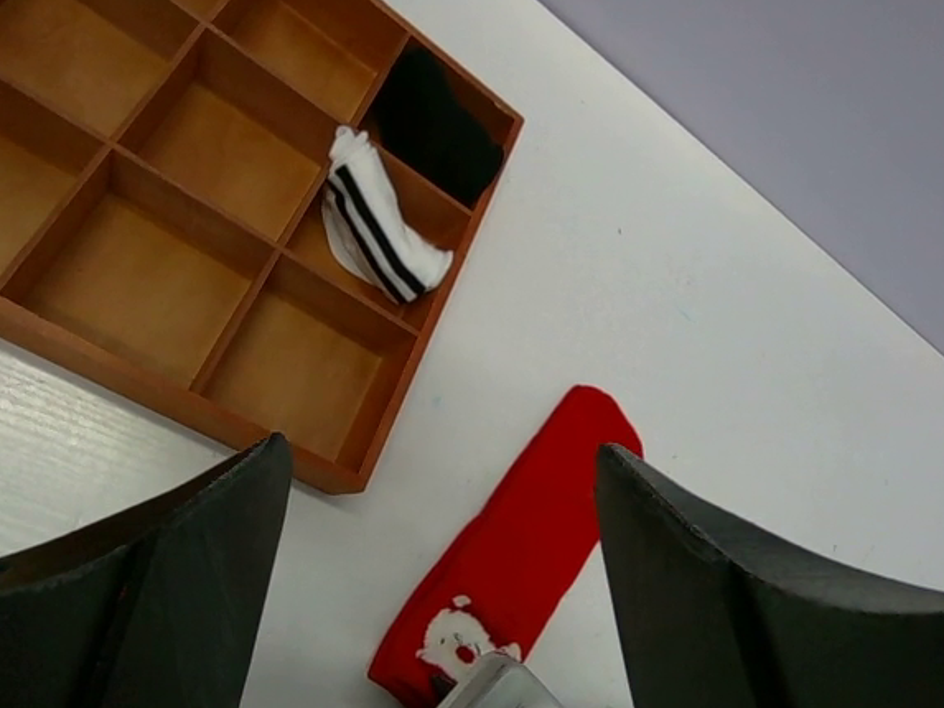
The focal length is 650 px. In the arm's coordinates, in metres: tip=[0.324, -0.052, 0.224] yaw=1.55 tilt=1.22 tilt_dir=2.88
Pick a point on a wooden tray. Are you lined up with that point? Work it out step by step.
Wooden tray: pixel (139, 379)
Spot straight below the gripper: (229, 504)
Gap right in the picture ≈ -0.052 m
Gap up in the picture ≈ 0.048 m
Picture right, in the arm's axes = (cos(yaw), sin(yaw)) = (cos(1.55), sin(1.55)) = (0.021, 1.000)
Picture up, in the arm's axes = (-sin(yaw), cos(yaw)) = (-1.000, 0.021)
Move = gap right · picture right + gap up · picture up = -0.052 · (0.021, 1.000) + 0.048 · (-1.000, 0.021) = (-0.049, -0.051) m
Goal = tip + move = (0.324, -0.052) + (-0.049, -0.051) = (0.275, -0.103) m
Distance to move = √((-0.049)² + (-0.051)²) = 0.071 m
Lined up (within 0.02 m)? 0.071 ≥ 0.02, so no
